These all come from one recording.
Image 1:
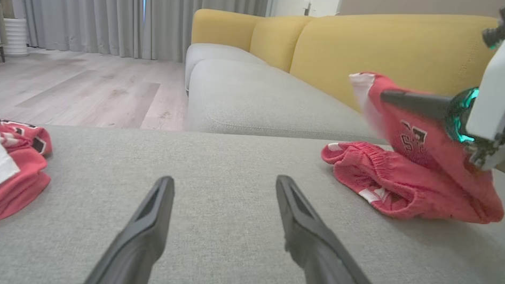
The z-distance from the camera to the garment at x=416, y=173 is 0.29 metres.
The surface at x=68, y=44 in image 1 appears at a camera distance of 3.23 metres.
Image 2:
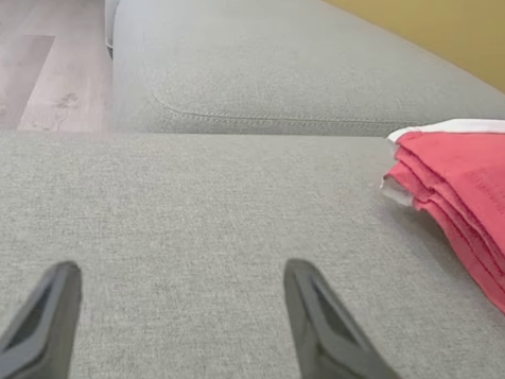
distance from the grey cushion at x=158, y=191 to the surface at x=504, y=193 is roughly 0.18 metres
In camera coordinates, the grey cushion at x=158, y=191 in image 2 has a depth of 0.32 metres.
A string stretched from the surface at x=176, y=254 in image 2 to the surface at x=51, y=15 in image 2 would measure 2.73 metres.
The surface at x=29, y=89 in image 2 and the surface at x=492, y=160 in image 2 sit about 1.60 metres from each other.
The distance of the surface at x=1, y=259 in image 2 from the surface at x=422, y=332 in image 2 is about 0.20 metres.
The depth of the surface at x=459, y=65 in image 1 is 0.71 metres.
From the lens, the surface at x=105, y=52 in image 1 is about 3.37 metres away.
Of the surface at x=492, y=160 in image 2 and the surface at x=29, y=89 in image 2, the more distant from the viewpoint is the surface at x=29, y=89 in image 2.
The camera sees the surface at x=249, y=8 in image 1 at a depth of 3.58 metres.
